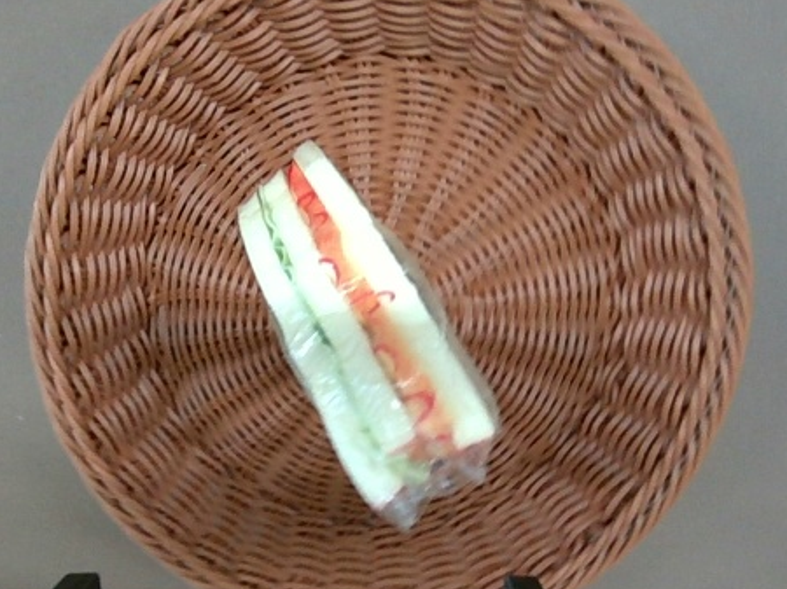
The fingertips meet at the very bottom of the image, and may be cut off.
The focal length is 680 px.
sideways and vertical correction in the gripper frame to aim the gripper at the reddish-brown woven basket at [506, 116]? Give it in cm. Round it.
8 centimetres right and 14 centimetres up
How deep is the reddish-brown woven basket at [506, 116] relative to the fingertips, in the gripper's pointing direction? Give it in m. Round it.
around 0.15 metres
